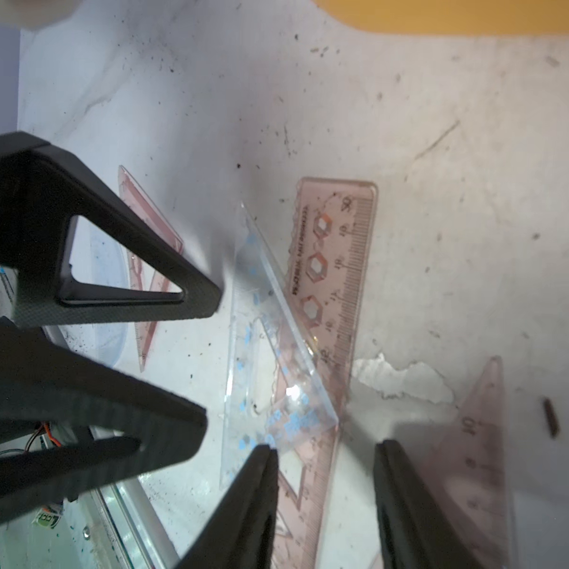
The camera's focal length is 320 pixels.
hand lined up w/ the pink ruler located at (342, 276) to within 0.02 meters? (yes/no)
No
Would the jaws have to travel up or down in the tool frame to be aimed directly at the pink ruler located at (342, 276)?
Move the gripper up.
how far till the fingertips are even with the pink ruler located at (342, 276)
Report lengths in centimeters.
3.2 centimeters or so.
